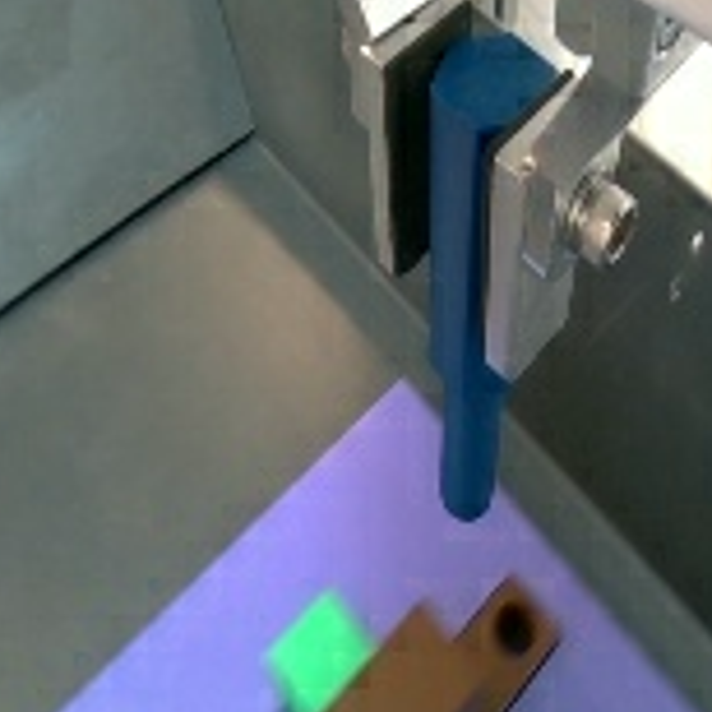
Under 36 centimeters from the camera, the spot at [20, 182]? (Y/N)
N

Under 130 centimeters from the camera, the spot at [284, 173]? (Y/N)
Y

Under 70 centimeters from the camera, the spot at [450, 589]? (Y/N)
Y

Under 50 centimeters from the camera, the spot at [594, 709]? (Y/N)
Y

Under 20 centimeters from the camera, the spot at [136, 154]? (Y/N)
N

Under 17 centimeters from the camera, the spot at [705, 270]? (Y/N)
N

